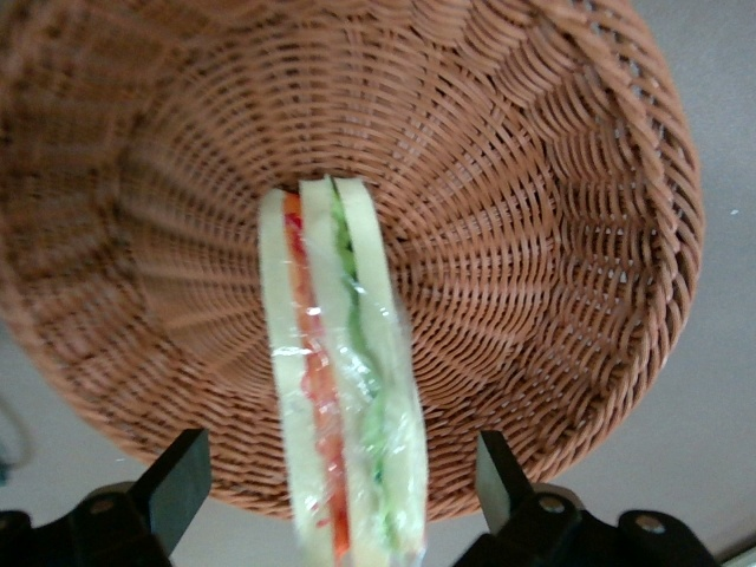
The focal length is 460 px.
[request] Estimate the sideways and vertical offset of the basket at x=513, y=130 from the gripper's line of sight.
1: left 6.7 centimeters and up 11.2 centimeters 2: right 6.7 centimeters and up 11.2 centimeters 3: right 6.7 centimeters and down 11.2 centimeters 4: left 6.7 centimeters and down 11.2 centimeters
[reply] 2: right 6.7 centimeters and up 11.2 centimeters
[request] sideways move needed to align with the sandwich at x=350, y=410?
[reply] right 0.1 centimeters
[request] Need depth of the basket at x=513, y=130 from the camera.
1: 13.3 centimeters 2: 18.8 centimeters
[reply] 2: 18.8 centimeters
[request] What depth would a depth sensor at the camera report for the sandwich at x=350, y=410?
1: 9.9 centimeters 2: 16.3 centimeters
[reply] 2: 16.3 centimeters
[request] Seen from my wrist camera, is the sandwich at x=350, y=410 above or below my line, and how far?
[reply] up 0.9 centimeters
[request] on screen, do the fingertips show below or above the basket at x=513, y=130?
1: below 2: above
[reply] 1: below
